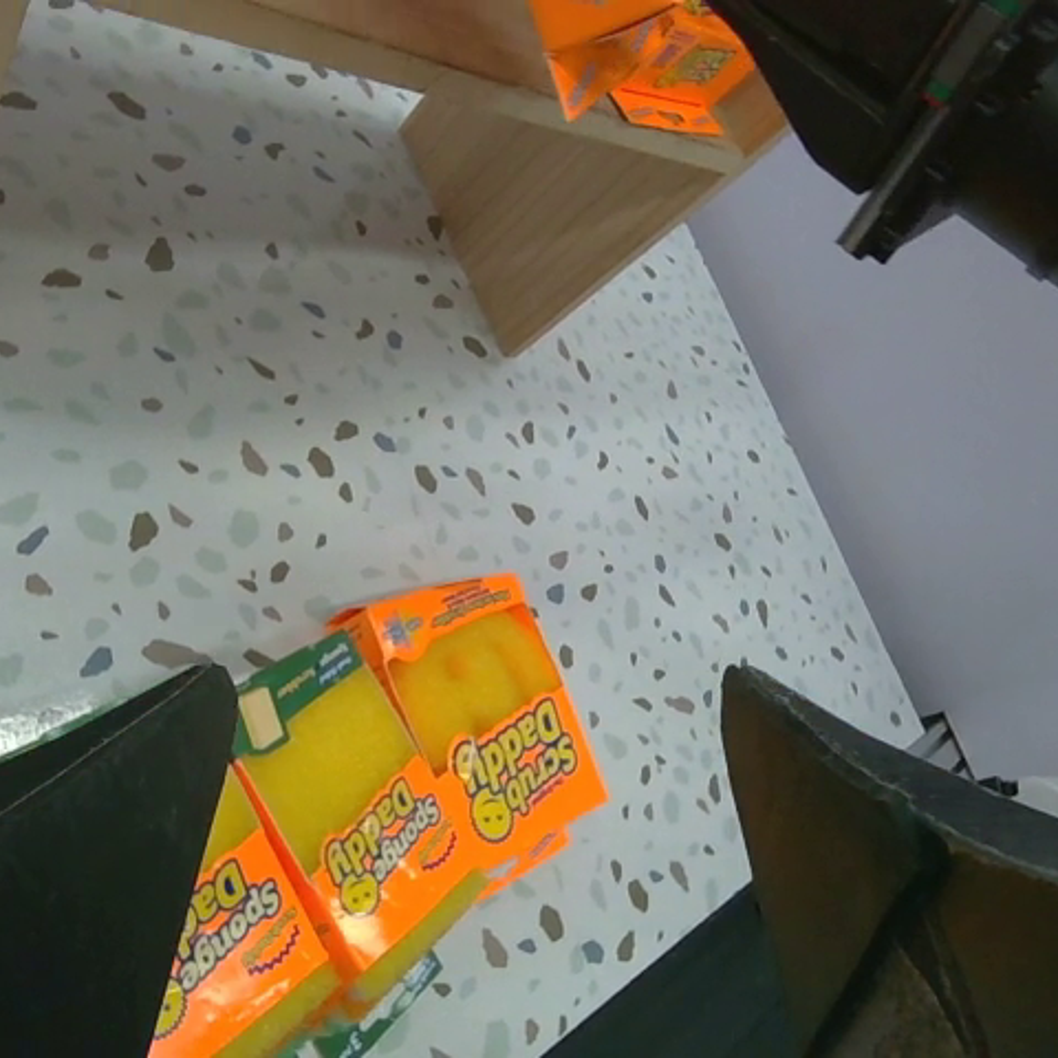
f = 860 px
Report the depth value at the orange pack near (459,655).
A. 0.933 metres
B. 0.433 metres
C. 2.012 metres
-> B.
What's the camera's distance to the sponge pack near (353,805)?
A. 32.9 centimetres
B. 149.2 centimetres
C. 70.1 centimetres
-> A.
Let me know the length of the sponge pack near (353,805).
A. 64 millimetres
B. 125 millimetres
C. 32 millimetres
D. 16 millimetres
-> B.
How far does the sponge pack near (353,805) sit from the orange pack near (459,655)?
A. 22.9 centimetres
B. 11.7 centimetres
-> B.
